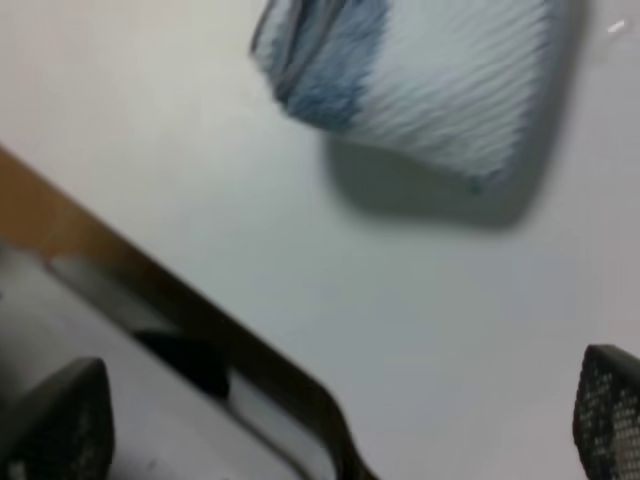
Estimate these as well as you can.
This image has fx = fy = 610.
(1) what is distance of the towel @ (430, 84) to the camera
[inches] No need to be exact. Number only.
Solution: 13
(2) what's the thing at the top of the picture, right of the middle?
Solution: it looks like a folded piece of blue and white fabric.
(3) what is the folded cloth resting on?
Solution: the folded cloth is on a pale, smooth surface that looks like a tabletop.
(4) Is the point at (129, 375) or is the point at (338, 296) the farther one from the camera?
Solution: point at (129, 375)
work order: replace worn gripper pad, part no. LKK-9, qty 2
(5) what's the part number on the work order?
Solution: LKK-9
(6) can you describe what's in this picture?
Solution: it's a blurry close-up of a folded blue and white cloth on a pale surface, with a brown strip and some grey and black shapes at the lower left and dark gripper tips at the bottom corners.
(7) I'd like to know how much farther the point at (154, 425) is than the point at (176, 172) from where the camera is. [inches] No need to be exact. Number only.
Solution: 6
